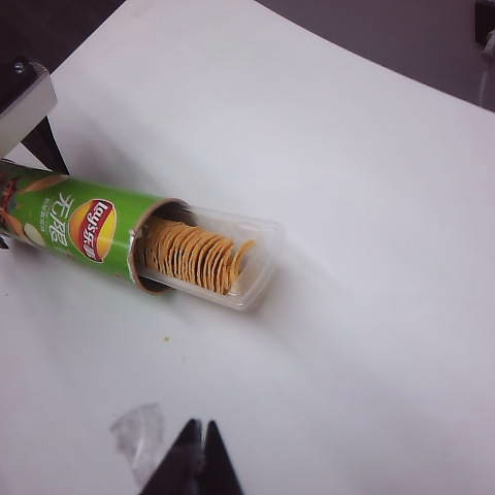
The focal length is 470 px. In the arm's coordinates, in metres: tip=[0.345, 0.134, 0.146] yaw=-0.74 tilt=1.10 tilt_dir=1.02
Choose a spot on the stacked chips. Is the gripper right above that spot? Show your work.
Stacked chips: pixel (192, 254)
Where the gripper would land: (351, 485)
Error right in the image ≈ -0.079 m
Error up in the image ≈ 0.125 m
Image right, in the arm's axes = (cos(yaw), sin(yaw)) = (cos(-0.74), sin(-0.74)) = (0.738, -0.674)
Image up, in the arm's axes = (-sin(yaw), cos(yaw)) = (0.674, 0.738)
Move = error right · image right + error up · image up = -0.079 · (0.738, -0.674) + 0.125 · (0.674, 0.738) = (0.026, 0.145) m
New position = tip + move = (0.345, 0.134) + (0.026, 0.145) = (0.371, 0.279) m
Distance to move = √(0.026² + 0.145²) = 0.147 m
Lined up (within 0.02 m)? 0.147 ≥ 0.02, so no
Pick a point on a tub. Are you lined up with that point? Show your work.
Tub: pixel (65, 228)
Where the gripper would land: (351, 485)
Error right in the image ≈ -0.173 m
Error up in the image ≈ 0.154 m
Image right, in the arm's axes = (cos(yaw), sin(yaw)) = (cos(-0.74), sin(-0.74)) = (0.738, -0.674)
Image up, in the arm's axes = (-sin(yaw), cos(yaw)) = (0.674, 0.738)
Move = error right · image right + error up · image up = -0.173 · (0.738, -0.674) + 0.154 · (0.674, 0.738) = (-0.024, 0.230) m
New position = tip + move = (0.345, 0.134) + (-0.024, 0.230) = (0.321, 0.364) m
Distance to move = √((-0.024)² + 0.230²) = 0.231 m
Lined up (within 0.02 m)? 0.231 ≥ 0.02, so no
